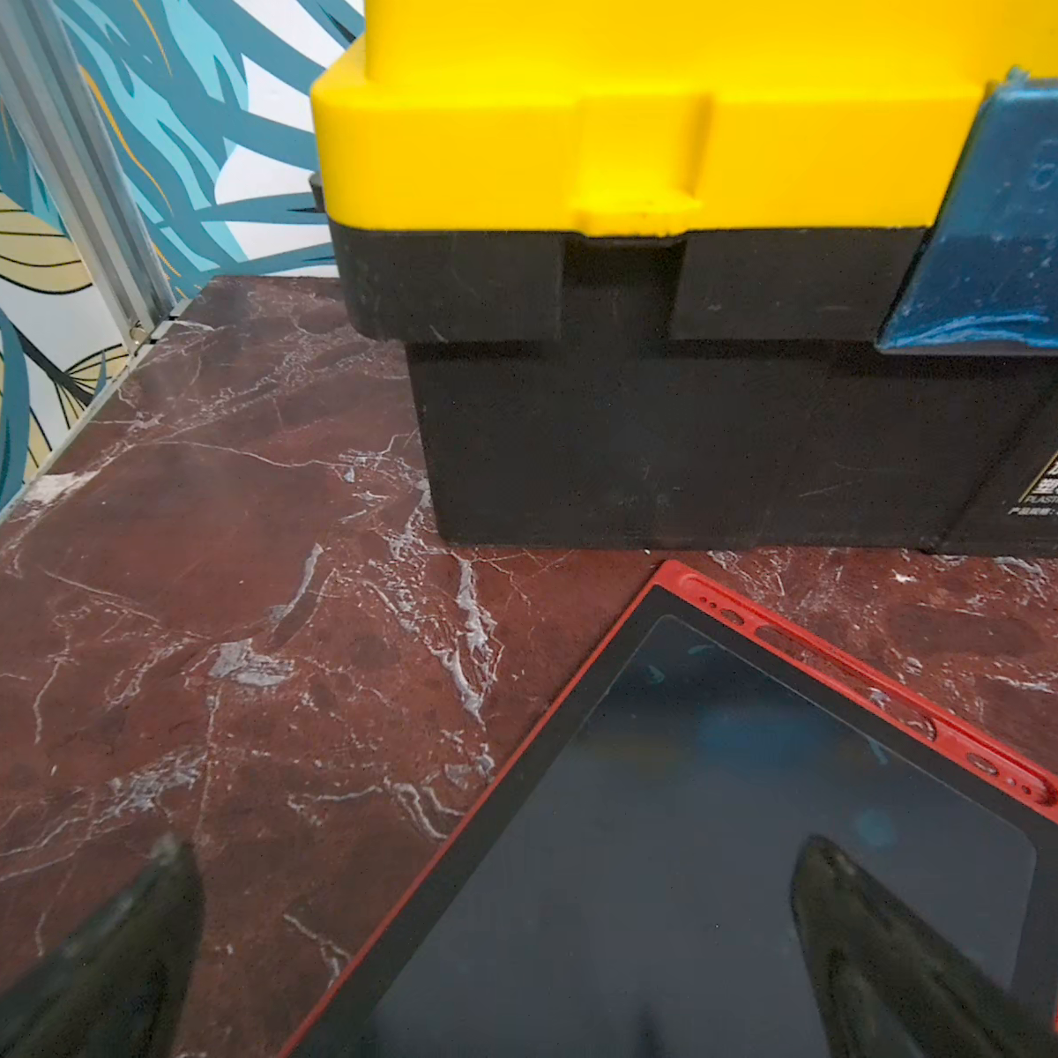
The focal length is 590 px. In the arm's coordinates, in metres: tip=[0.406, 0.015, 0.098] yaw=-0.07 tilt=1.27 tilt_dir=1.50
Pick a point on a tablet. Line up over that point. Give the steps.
Tablet: pixel (593, 927)
Where the gripper would land: (493, 978)
Error right in the picture ≈ 0.026 m
Error up in the picture ≈ 0.010 m
Picture right, in the arm's axes = (cos(yaw), sin(yaw)) = (cos(-0.07), sin(-0.07)) = (0.998, -0.070)
Picture up, in the arm's axes = (-sin(yaw), cos(yaw)) = (0.070, 0.998)
Move = error right * picture right + error up * picture up = 0.026 * (0.998, -0.070) + 0.010 * (0.070, 0.998) = (0.027, 0.008) m
New position = tip + move = (0.406, 0.015) + (0.027, 0.008) = (0.433, 0.023) m
Distance to move = sqrt(0.027^2 + 0.008^2) = 0.028 m
Already lined up (within 0.02 m)? 0.028 >= 0.02, so no
